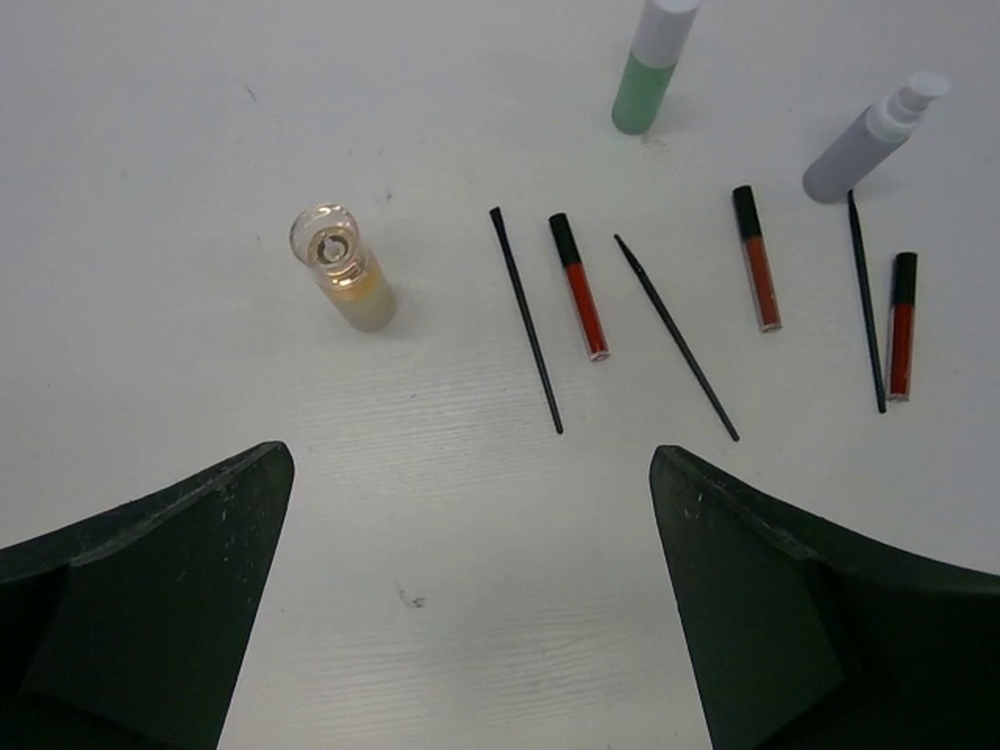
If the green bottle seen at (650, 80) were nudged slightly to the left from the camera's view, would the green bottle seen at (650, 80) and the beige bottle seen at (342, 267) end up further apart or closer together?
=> closer together
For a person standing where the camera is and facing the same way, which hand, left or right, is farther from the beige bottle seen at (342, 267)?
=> right
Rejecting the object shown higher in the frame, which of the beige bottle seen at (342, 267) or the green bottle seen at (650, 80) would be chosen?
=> the beige bottle
